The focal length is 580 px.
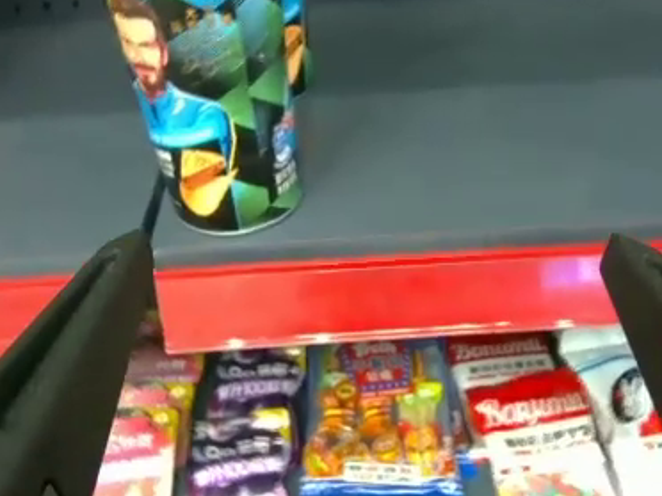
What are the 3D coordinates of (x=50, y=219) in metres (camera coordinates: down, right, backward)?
(-0.014, -0.144, -0.300)

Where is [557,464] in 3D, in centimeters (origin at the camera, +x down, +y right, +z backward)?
(22.8, 23.8, -59.6)

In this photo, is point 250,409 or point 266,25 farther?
point 250,409

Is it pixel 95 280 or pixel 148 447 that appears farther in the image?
pixel 148 447

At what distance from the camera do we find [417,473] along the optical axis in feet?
1.95

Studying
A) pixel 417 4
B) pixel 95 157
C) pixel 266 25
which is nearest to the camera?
pixel 266 25

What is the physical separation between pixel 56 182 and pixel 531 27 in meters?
0.34

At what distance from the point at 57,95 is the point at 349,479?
0.45m

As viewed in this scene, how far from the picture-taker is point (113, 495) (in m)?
0.60

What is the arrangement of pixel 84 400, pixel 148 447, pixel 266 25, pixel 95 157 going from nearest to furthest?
pixel 84 400 < pixel 266 25 < pixel 95 157 < pixel 148 447

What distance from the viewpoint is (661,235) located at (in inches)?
10.60

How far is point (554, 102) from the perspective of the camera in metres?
0.36

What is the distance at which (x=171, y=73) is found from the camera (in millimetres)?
226

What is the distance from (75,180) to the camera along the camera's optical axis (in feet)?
1.06

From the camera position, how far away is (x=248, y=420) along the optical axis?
0.66 metres

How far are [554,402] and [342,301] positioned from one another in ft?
1.46

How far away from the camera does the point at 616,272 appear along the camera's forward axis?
0.393 feet

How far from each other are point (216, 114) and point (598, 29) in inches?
12.78

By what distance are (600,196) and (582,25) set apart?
20.6 cm

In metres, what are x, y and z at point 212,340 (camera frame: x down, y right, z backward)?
(0.045, -0.057, -0.279)

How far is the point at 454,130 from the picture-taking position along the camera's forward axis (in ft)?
1.11

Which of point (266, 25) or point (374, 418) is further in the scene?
point (374, 418)

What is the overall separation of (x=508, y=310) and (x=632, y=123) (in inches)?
5.80
